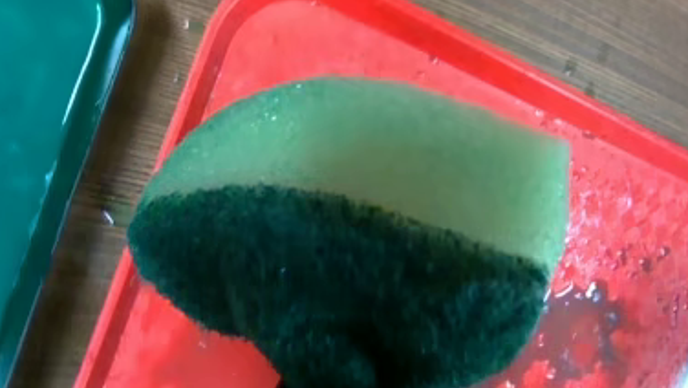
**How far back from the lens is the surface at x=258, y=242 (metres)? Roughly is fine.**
About 0.07 m.

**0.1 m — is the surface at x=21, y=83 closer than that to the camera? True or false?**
False.

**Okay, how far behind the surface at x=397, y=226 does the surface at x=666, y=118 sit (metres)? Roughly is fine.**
About 0.30 m.

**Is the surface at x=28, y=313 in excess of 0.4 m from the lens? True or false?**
False.

